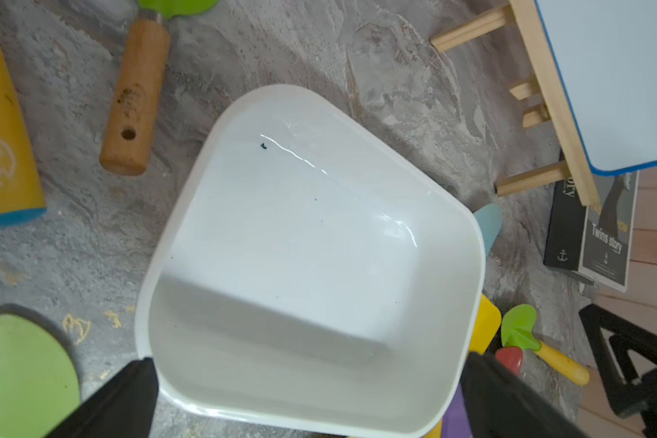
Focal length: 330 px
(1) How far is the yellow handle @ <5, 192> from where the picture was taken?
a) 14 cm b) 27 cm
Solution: a)
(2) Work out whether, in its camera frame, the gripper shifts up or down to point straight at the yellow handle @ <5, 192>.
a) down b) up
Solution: b)
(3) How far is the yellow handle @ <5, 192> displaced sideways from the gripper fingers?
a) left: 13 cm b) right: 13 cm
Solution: a)
